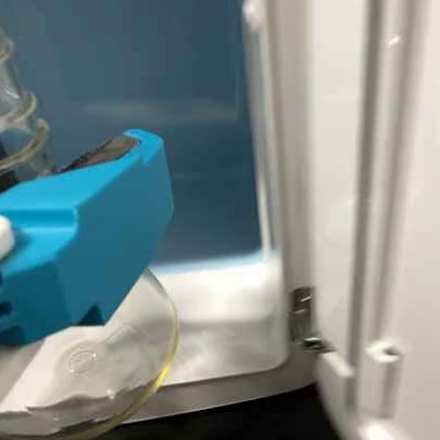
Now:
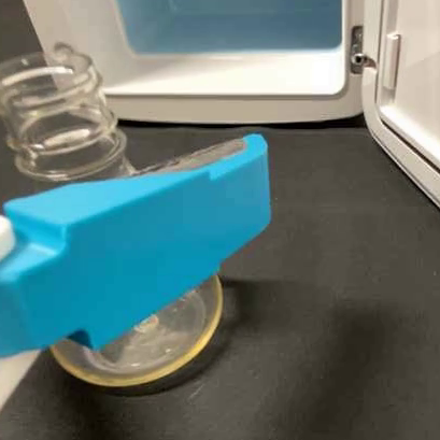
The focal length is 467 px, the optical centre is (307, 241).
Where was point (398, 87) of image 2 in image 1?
[395, 413]
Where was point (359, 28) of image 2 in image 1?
[306, 290]
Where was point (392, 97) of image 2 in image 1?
[383, 418]
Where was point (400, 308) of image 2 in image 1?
out of view
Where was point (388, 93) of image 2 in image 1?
[377, 416]
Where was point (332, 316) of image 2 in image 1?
out of view
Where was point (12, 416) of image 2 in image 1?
out of view
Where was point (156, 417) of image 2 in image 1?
out of view
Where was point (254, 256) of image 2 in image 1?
out of view
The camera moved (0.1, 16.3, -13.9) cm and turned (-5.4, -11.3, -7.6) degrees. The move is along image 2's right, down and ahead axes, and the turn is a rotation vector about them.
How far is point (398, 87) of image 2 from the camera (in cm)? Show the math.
Match in image 1: (395, 413)
Lens distortion: small
With the camera's turn undone = (395, 413) rotated by (5.4, 11.3, 7.6) degrees = (469, 389)
Parallax in y = 389 − 87 = 302 px
Pixels from centre = 389 − 241 = 148 px
Depth = (focal length × move down − pixels from centre × move ahead) ÷ parallax = (467 × 16.3 − 148 × (-13.9)) ÷ 302 = (7612.1 − (-2057.2)) ÷ 302 = 9669.3 ÷ 302 = 32.0 cm
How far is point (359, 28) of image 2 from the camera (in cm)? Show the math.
Match in image 1: (306, 290)
Lens distortion: small
With the camera's turn undone = (306, 290) rotated by (5.4, 11.3, 7.6) degrees = (395, 252)
Parallax in y = 252 − 28 = 224 px
Pixels from centre = 252 − 241 = 11 px
Depth = (focal length × move down − pixels from centre × move ahead) ÷ parallax = (467 × 16.3 − 11 × (-13.9)) ÷ 224 = (7612.1 − (-152.9)) ÷ 224 = 7765 ÷ 224 = 34.7 cm
